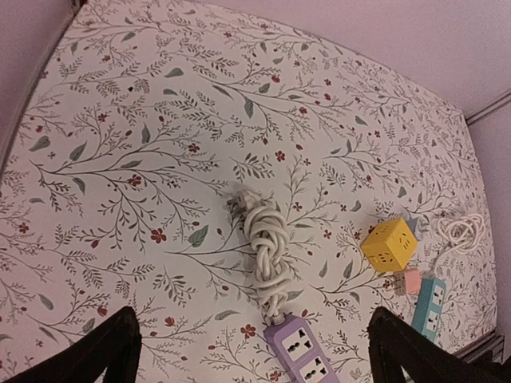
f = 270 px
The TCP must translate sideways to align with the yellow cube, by 19 centimetres right.
